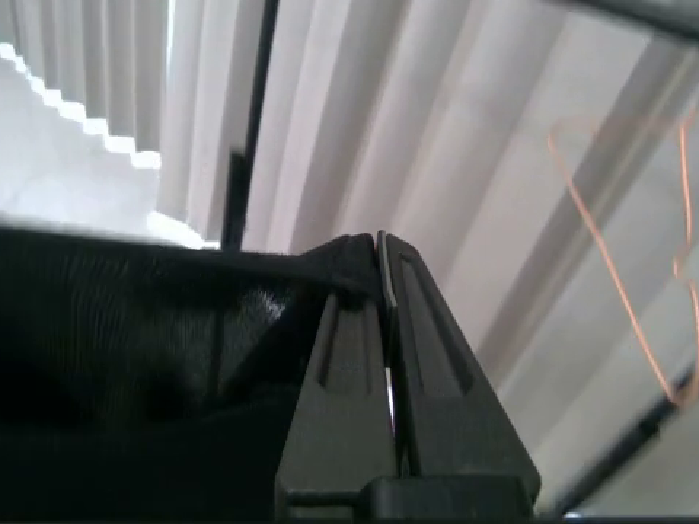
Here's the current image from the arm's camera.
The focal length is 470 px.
From the viewpoint of this photo, the spot at <589, 109> is 85.7 centimetres away.
Of the spot at <313, 109> and the spot at <491, 104>, the lower depth value goes to the spot at <491, 104>.
Comparing how far the spot at <561, 187> and the spot at <107, 72> are from the camera, the nearer is the spot at <561, 187>.
Comparing how far the spot at <469, 173> and the spot at <40, 178> are from the camera, the farther is the spot at <40, 178>.
In the real scene, the spot at <313, 109> and the spot at <107, 72> are separated by 122.6 centimetres, point to point.
